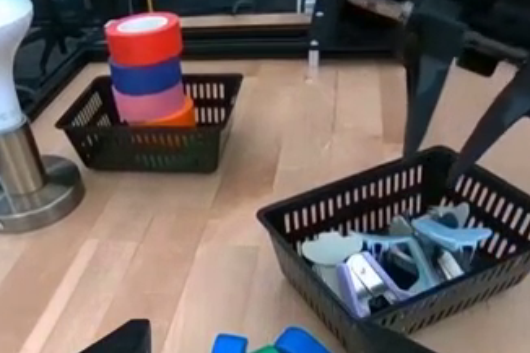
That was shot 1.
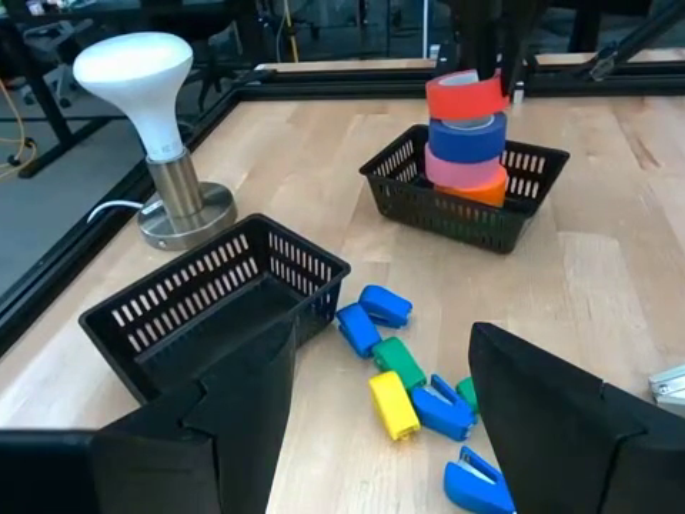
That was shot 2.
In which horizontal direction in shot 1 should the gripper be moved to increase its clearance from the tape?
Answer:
right
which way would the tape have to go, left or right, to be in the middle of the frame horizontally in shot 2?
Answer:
left
